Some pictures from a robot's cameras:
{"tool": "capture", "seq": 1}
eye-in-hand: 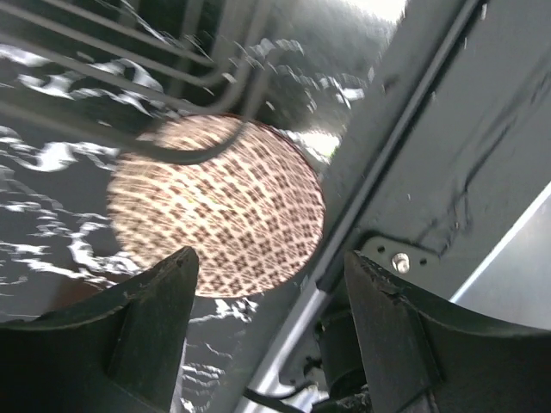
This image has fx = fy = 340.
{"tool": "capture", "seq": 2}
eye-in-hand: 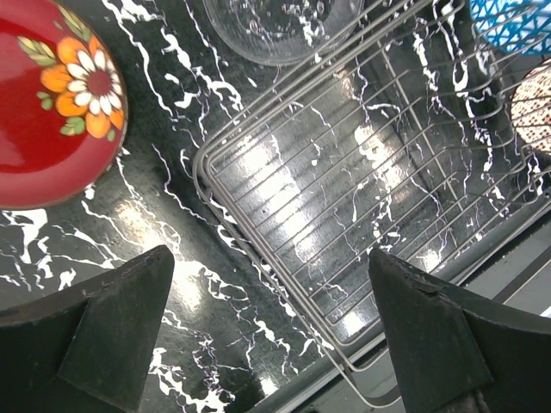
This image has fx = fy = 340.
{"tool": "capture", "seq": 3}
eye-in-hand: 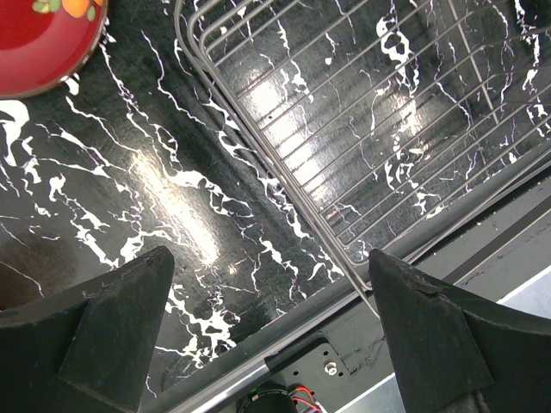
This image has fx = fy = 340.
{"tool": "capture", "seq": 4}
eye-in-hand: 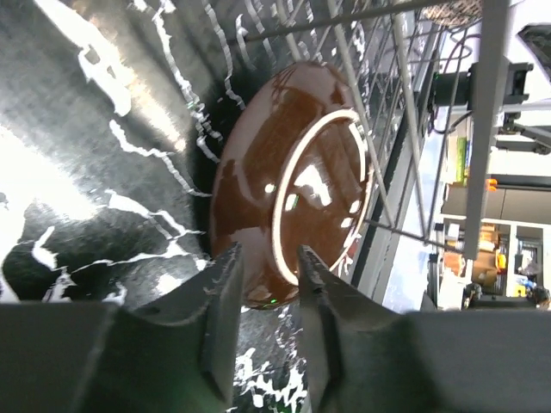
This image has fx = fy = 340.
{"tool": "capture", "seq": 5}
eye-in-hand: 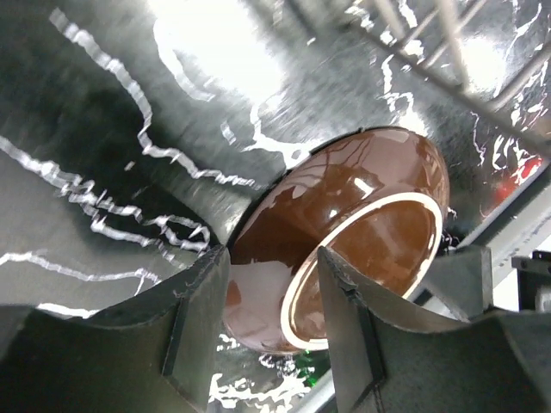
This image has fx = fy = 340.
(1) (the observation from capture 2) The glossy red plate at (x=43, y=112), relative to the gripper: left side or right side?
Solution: Left
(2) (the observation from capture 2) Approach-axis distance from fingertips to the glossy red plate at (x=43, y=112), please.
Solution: 13.8 cm
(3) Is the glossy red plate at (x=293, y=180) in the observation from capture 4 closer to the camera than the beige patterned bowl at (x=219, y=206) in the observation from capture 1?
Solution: Yep
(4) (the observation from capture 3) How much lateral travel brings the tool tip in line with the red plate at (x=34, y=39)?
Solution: Left by 16.1 cm
